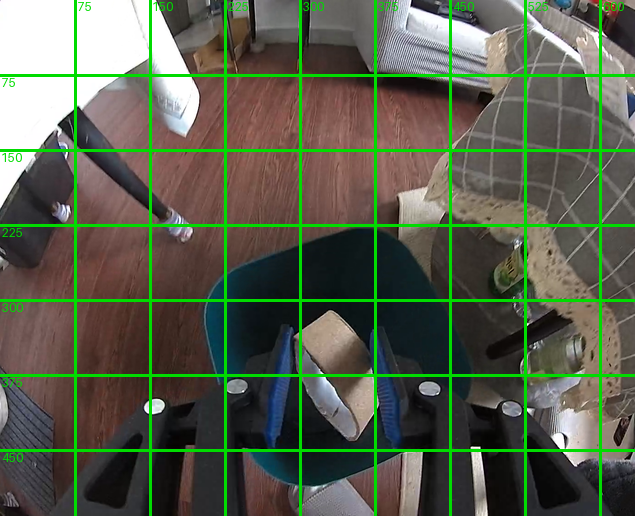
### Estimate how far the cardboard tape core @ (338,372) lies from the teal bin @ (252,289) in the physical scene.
0.225 meters.

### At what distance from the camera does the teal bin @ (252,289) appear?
0.315 meters.

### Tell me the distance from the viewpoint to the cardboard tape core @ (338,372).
0.106 meters.

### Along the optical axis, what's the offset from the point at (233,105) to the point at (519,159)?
-0.712 meters.

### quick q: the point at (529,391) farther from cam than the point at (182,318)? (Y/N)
N.

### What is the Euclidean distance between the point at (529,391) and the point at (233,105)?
1.185 meters.

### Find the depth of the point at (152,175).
0.727 meters.

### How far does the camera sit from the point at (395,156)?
0.776 meters.

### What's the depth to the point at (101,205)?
0.674 meters.

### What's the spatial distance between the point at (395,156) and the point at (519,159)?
0.623 meters.

